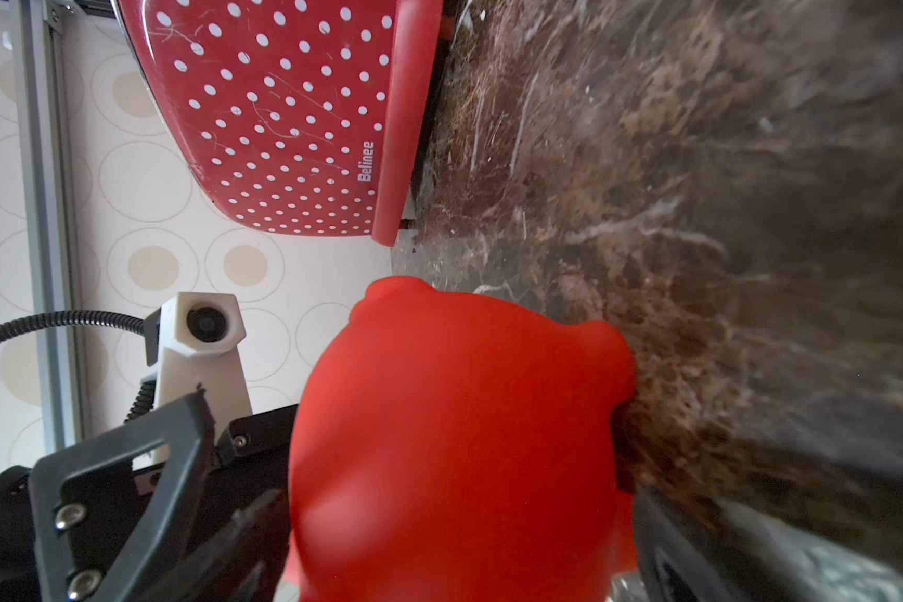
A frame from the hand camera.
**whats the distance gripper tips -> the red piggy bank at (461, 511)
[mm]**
17 mm

